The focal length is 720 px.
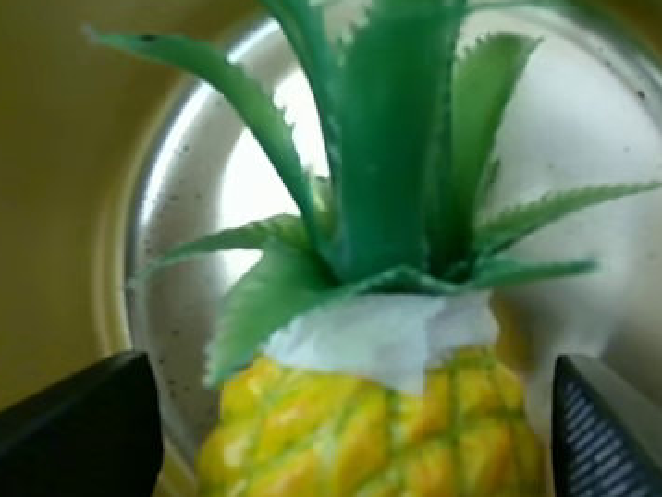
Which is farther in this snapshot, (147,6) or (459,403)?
(147,6)

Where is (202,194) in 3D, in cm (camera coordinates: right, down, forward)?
(-2.6, -1.1, 15.5)

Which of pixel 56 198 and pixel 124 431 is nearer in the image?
pixel 124 431

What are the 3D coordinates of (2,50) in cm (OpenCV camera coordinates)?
(-5.0, -3.1, 11.5)

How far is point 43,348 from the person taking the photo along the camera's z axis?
142mm

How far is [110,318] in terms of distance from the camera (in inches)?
6.06

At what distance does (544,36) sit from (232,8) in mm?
61

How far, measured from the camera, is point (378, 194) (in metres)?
0.10

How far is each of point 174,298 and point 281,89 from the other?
4.9cm

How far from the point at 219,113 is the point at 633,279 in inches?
3.60

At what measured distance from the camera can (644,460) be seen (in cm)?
7.5

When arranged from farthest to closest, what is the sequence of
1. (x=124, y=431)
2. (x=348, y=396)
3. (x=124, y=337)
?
(x=124, y=337) > (x=124, y=431) > (x=348, y=396)

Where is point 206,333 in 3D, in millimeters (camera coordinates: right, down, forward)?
(-25, 17, 156)

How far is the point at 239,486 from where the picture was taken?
0.09m

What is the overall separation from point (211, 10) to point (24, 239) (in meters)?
0.05

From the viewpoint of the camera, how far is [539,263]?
0.448 feet

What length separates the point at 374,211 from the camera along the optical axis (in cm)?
9.9

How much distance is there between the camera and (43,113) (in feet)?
0.42

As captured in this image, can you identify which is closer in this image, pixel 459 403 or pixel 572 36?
pixel 459 403

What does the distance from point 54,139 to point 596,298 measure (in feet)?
0.35

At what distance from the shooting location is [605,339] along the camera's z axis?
0.458 feet

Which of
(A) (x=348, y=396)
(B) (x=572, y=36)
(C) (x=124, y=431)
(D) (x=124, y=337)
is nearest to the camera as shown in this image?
(A) (x=348, y=396)

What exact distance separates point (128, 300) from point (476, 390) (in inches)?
3.36
